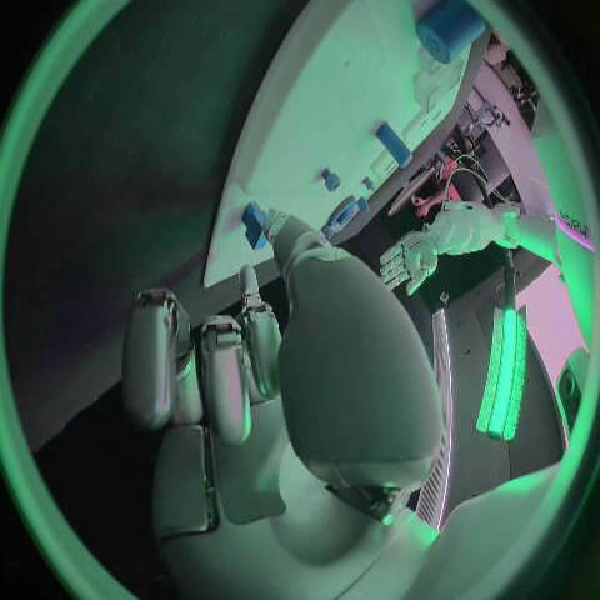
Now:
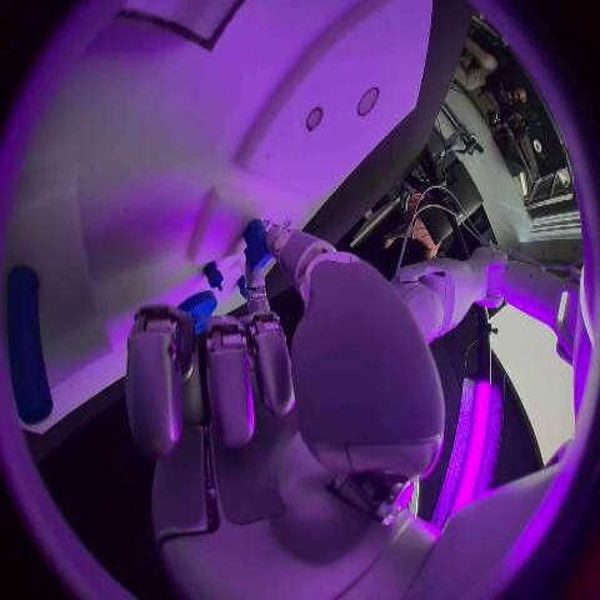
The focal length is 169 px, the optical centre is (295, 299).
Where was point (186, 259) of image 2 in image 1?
[368, 168]
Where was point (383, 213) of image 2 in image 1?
[418, 182]
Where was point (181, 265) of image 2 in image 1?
[366, 170]
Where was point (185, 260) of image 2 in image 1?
[368, 168]
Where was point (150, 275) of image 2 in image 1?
[362, 167]
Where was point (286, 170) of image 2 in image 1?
[407, 140]
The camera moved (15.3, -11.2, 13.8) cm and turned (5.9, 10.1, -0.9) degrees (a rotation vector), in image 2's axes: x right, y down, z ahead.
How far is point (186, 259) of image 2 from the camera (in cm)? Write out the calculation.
In image 1: (368, 168)
Lens distortion: too large to triangulate
Estimated depth ≈ 10.8 cm
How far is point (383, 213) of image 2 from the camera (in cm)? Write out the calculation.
In image 1: (418, 182)
Lens distortion: too large to triangulate
Estimated depth ≈ 128.1 cm
